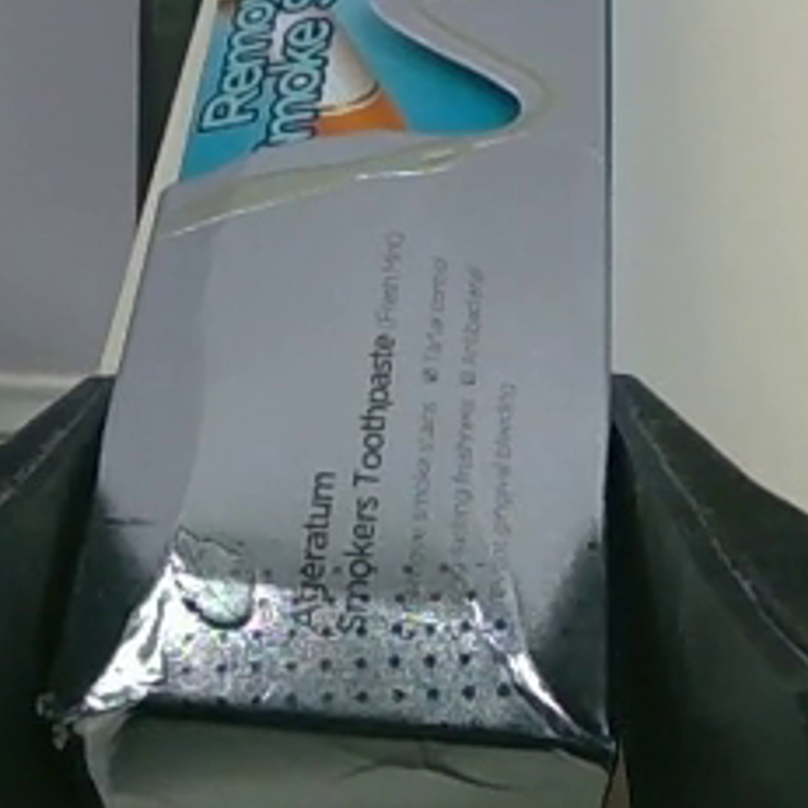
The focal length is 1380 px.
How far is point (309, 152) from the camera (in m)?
0.141
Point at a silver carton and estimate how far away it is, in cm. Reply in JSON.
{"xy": [341, 606], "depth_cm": 10.8}
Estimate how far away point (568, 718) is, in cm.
10.3
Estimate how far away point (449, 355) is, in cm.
12.4
